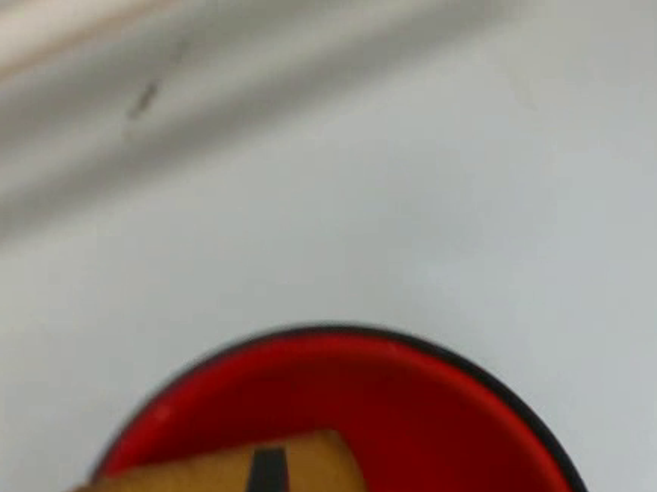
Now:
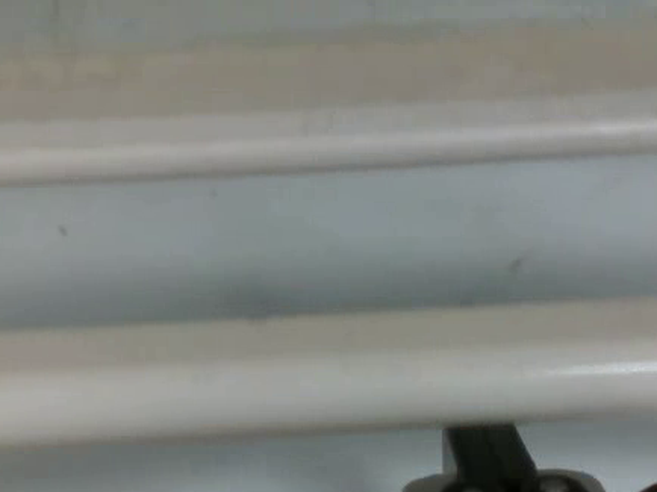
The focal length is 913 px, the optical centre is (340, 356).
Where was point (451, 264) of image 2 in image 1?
[147, 24]
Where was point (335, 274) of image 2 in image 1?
[67, 62]
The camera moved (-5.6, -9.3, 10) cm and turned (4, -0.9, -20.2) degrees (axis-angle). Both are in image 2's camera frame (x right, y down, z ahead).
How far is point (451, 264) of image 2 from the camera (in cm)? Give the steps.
Same point in image 1: (147, 24)
Lens distortion: small
Corrected for the turn = (147, 24) rotated by (-4, 0.9, 20.2) degrees = (278, 52)
Parallax in y = 52 − 264 = -212 px
Pixels from centre = 52 − 356 = -304 px
Depth = (focal length × move down − pixels from centre × move ahead) ÷ parallax = (913 × (-9.3) − (-304) × 10) ÷ (-212) = (-8490.9 − (-3040)) ÷ (-212) = -5450.9 ÷ (-212) = 25.7 cm
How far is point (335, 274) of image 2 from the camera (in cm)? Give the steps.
Same point in image 1: (67, 62)
Lens distortion: small
Corrected for the turn = (67, 62) rotated by (-4, 0.9, 20.2) degrees = (192, 60)
Parallax in y = 60 − 274 = -214 px
Pixels from centre = 60 − 356 = -296 px
Depth = (focal length × move down − pixels from centre × move ahead) ÷ parallax = (913 × (-9.3) − (-296) × 10) ÷ (-214) = (-8490.9 − (-2960)) ÷ (-214) = -5530.9 ÷ (-214) = 25.8 cm
